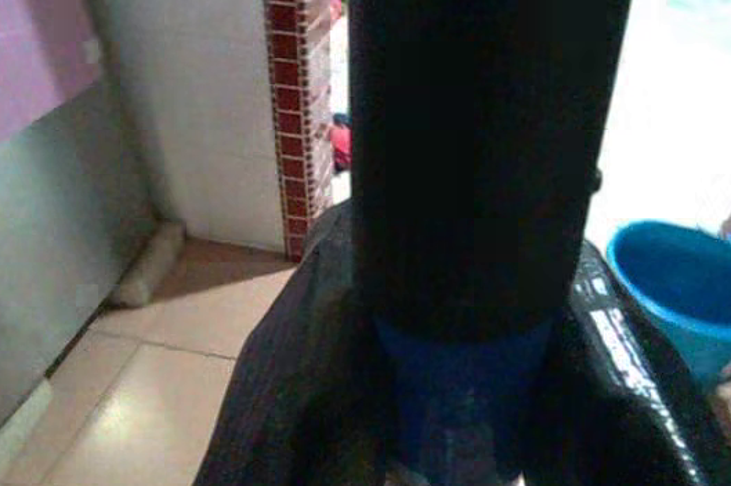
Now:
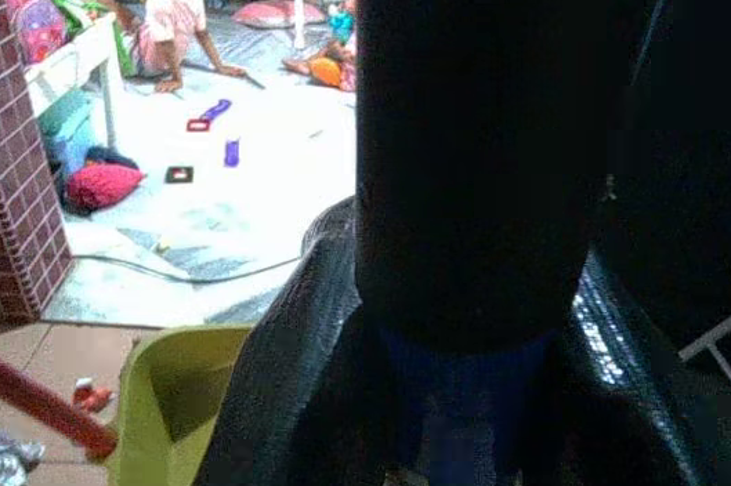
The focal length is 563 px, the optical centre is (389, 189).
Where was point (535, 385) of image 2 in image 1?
on the gripper
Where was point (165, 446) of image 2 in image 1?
hidden
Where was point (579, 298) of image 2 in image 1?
on the gripper
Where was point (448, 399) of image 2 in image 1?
on the gripper
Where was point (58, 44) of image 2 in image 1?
[337, 15]
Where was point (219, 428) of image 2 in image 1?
on the gripper
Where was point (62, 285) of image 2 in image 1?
hidden
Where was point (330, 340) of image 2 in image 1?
on the gripper
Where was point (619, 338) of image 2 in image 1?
on the gripper
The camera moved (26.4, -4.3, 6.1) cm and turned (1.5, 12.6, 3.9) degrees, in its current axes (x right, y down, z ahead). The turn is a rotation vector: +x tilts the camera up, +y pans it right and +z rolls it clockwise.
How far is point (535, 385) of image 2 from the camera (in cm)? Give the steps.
Match in image 1: it moves with the camera, so can't triangulate
Depth by eye: about 6.4 cm
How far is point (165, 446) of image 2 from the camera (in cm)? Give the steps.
Match in image 1: hidden, so can't triangulate
Depth by eye: about 57.1 cm
